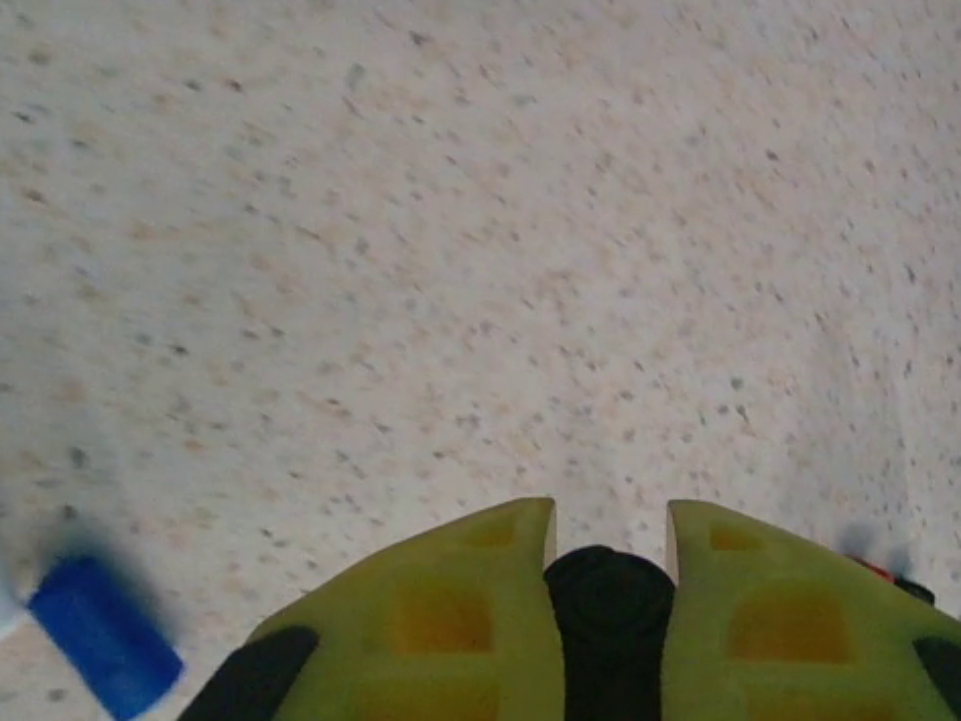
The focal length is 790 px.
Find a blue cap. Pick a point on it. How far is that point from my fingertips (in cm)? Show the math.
Where the fingertips would meet: at (612, 547), depth ~ 9.3 cm
Blue cap: at (88, 614), depth ~ 16.1 cm
Ahead = object depth - fingertip depth = 16.1 - 9.3 = 6.8 cm
Right of the fingertips ~ -10.7 cm
Down from the fingertips ~ 3.9 cm
Distance = sqrt(ahead**2 + right**2 + down**2) = sqrt(6.8**2 + (-10.7)**2 + 3.9**2) = 13.3 cm
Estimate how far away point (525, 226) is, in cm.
20.9
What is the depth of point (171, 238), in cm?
17.3
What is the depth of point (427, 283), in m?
0.199
